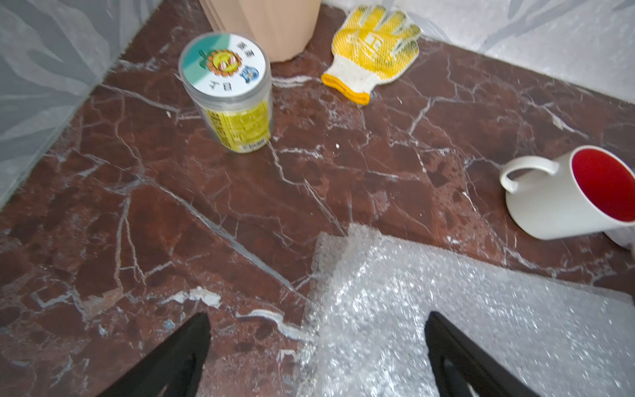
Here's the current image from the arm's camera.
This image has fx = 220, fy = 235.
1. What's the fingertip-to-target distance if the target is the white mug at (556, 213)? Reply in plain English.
Distance from the fingertips to the white mug at (556, 213): 309 millimeters.
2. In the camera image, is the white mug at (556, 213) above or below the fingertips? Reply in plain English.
In the camera image, the white mug at (556, 213) is above the fingertips.
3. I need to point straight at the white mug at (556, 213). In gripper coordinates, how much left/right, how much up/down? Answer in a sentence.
It's 268 millimeters to the right and 38 millimeters down.
